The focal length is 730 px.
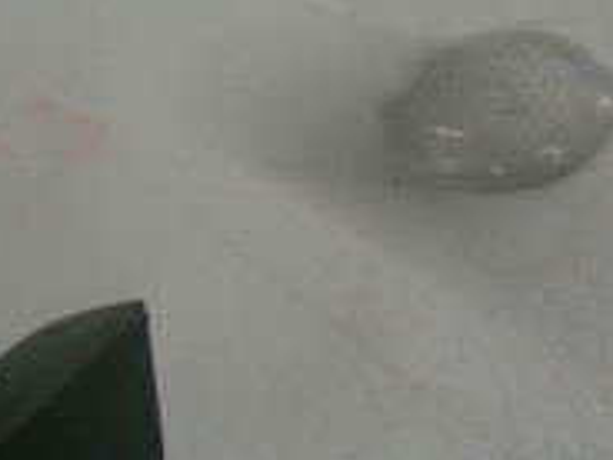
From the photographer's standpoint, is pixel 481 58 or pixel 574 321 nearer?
pixel 574 321

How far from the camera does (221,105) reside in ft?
0.85

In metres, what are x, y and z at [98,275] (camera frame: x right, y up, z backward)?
(-0.058, -0.013, -0.223)

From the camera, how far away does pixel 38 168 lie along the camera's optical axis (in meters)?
0.26

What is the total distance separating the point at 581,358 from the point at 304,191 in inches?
3.83

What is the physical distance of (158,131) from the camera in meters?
0.26

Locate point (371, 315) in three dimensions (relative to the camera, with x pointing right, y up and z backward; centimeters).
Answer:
(1.7, -2.2, -18.5)

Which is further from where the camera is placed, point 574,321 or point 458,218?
point 458,218

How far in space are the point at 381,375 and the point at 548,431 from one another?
42 millimetres

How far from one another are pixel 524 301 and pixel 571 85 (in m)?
0.08

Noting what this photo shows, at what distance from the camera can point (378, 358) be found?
176 mm

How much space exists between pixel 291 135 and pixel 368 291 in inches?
2.76

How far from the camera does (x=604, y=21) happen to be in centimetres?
23.3

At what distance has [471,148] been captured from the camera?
210 mm

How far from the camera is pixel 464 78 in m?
0.23

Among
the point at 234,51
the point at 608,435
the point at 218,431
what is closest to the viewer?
the point at 608,435

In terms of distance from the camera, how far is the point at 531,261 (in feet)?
0.59
